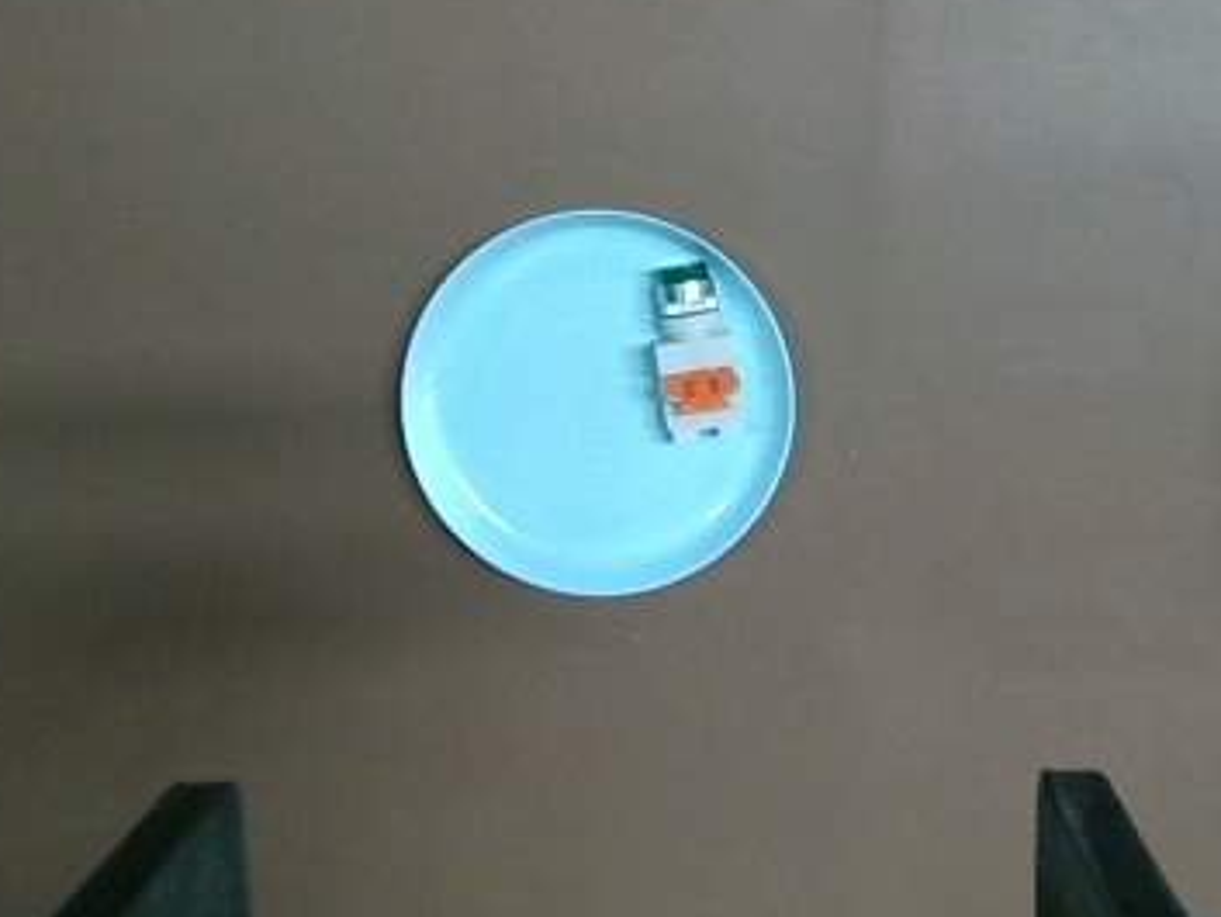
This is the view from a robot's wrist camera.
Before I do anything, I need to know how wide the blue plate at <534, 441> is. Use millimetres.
My estimate is 187 mm.
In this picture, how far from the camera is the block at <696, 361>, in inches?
The block at <696, 361> sits about 24.2 in away.
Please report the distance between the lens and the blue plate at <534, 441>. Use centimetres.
Its depth is about 64.3 cm.
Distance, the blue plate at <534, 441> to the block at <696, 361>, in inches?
I get 3.6 in.
